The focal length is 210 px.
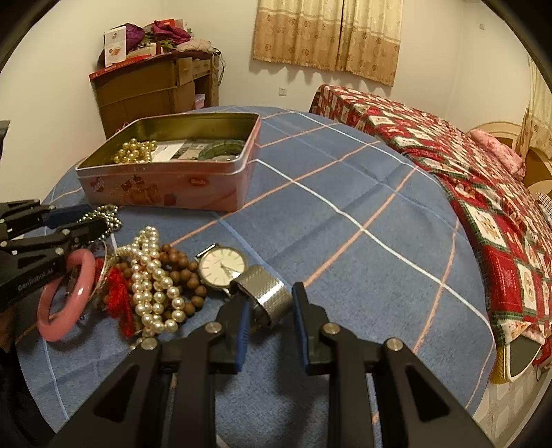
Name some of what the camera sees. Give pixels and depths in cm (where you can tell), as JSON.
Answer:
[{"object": "wristwatch", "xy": [222, 265], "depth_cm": 13.3}, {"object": "red patterned quilt", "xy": [483, 192]}]

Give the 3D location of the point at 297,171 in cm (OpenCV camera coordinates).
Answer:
(3.3, -7.4, 23.8)

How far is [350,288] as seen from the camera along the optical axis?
0.136 metres

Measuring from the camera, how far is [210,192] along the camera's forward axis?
0.169 meters

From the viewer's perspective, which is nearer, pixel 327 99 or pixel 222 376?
pixel 222 376

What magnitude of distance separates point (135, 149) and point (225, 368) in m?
0.289

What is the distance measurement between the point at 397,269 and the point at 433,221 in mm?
100

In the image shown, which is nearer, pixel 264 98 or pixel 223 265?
pixel 223 265

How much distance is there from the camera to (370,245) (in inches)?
6.47

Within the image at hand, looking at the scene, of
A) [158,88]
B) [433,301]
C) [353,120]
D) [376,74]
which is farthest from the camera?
[376,74]

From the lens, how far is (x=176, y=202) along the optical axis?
7.00 inches

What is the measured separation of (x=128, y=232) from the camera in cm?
16.0

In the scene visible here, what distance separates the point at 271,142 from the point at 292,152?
0.042 m

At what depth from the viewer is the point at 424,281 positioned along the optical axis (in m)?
0.136

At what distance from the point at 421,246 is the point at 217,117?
29.2 centimetres

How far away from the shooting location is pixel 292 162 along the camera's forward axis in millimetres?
251

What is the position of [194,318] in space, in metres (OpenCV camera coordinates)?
(-0.046, 0.051, 0.117)

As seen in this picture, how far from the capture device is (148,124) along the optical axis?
0.257m
